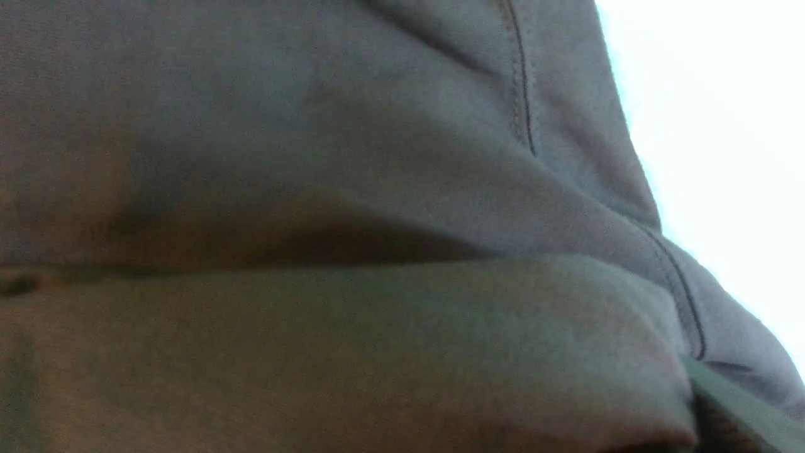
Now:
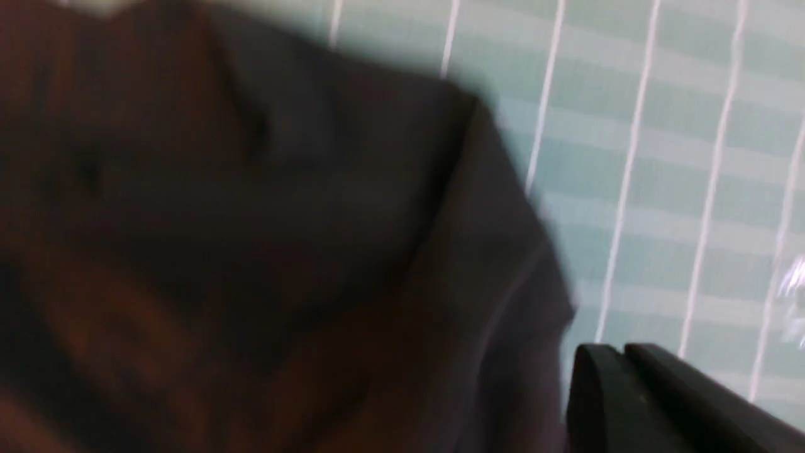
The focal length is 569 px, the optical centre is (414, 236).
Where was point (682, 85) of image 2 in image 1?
out of view
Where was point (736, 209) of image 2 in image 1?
out of view
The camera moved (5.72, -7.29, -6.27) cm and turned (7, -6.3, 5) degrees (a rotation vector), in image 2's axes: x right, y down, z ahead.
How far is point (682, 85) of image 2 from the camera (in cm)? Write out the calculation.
Same point in image 1: out of view, so can't triangulate
Depth ≈ 26.3 cm
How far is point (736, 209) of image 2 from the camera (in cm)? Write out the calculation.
Same point in image 1: out of view, so can't triangulate
Depth ≈ 27.4 cm
